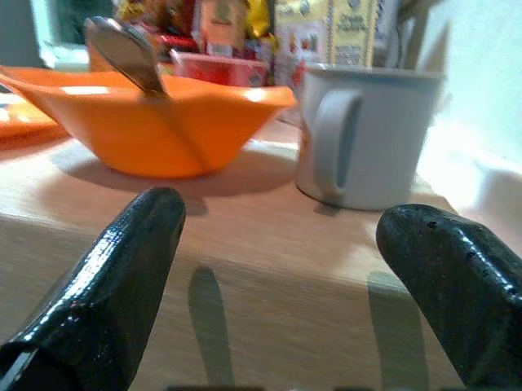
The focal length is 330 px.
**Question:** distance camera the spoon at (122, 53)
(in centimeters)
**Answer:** ~12 cm

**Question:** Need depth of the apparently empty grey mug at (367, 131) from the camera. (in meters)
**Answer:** ~0.17 m

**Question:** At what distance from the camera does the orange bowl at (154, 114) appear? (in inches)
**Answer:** ~6 in

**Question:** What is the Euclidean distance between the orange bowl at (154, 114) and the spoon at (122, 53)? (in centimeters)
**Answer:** ~4 cm

